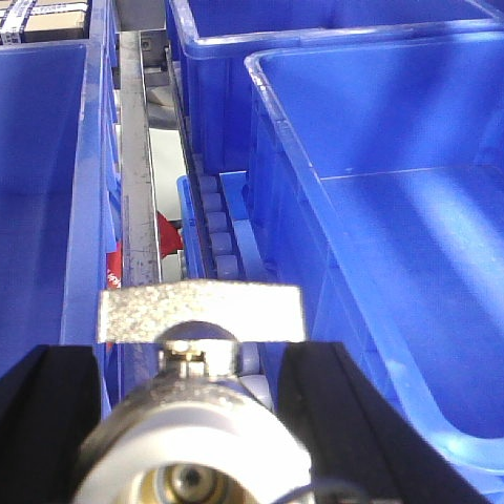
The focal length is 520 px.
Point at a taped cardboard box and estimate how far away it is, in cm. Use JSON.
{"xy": [4, 21], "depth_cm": 75.3}
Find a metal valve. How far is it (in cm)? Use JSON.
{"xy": [197, 453], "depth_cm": 8.6}
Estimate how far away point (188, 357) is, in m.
0.11
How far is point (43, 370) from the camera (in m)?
0.10
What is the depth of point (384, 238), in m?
0.54
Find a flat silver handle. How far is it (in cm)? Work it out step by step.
Position in the image: (202, 313)
Endpoints: (99, 311), (301, 310)
Size in the image = sqrt((301 - 99)**2 + (311 - 310)**2) = 202 px
True size ~ 4.6 cm
Distance = focal length * true size / size in the image = 520 * 4.6 / 202 = 11.8 cm
